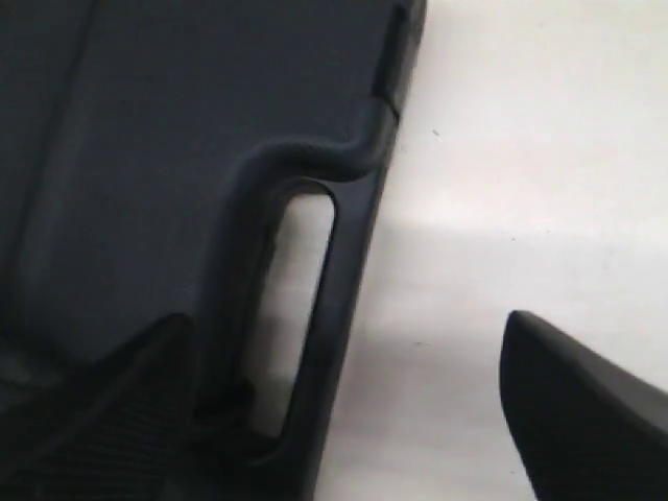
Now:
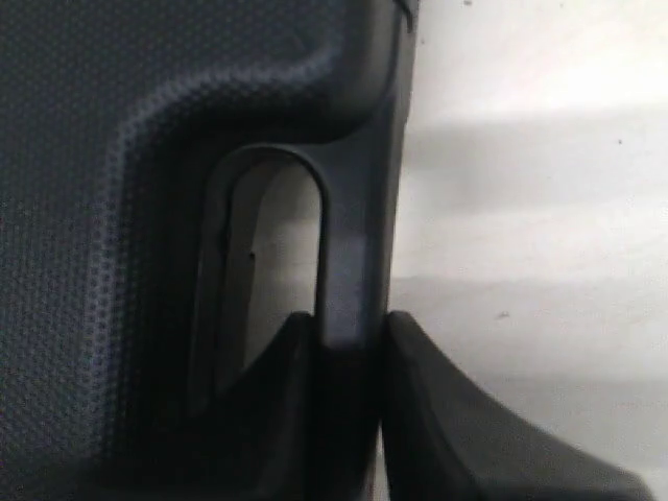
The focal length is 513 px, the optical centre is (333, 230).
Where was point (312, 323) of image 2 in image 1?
on the gripper
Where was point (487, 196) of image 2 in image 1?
[441, 255]
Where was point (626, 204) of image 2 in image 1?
[527, 277]
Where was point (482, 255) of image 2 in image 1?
[430, 294]
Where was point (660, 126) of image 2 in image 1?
[553, 232]
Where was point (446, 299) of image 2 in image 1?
[400, 321]
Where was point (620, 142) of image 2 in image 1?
[529, 237]
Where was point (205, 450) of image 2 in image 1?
on the gripper
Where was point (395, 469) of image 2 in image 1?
on the gripper
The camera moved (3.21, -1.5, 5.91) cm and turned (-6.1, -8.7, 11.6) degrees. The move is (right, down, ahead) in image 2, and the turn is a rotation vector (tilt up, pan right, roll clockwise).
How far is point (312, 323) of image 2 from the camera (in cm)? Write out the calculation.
Match in image 1: it moves with the camera, so can't triangulate
Depth ≈ 10.8 cm
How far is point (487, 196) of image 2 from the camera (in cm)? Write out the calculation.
Match in image 1: (441, 255)
Lens distortion: small
With the camera's turn undone = (441, 255) rotated by (6.1, 8.7, -11.6) degrees = (523, 169)
Parallax in x = 523 − 487 = 36 px
Pixels from centre = 523 − 333 = 190 px
Depth = (focal length × move right − pixels from centre × move ahead) / parallax = (513 × 3.21 − 190 × 5.91) / 36 = (1646.73 − 1122.9) / 36 = 523.83 / 36 = 14.6 cm
